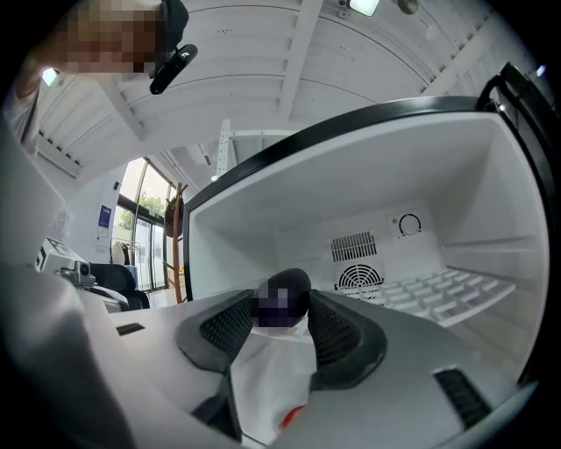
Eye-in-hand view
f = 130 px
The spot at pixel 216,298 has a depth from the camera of 76 mm.
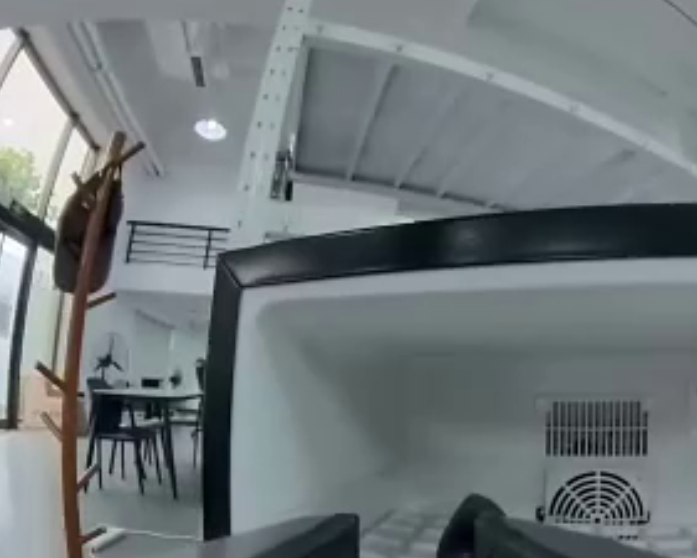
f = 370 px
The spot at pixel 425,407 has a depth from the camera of 328 mm.
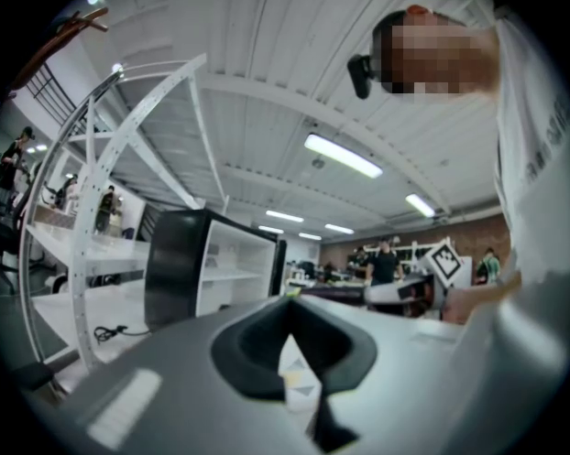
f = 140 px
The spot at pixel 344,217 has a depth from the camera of 4545 mm.
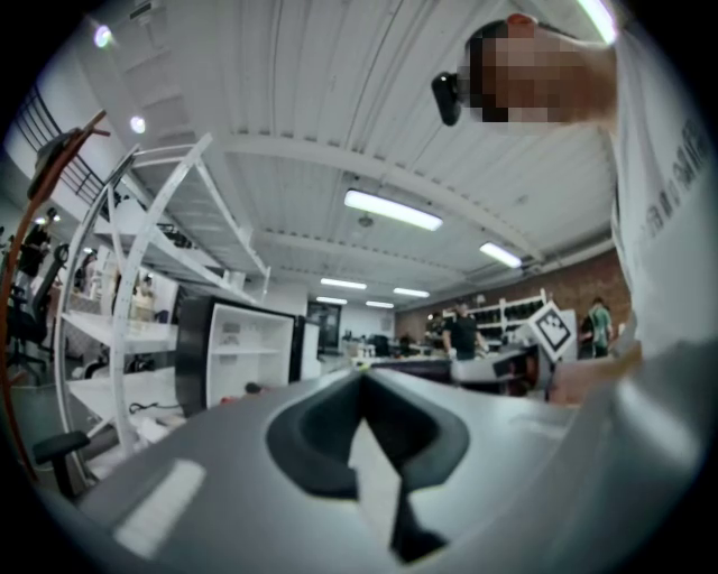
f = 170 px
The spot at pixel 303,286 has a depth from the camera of 5334 mm.
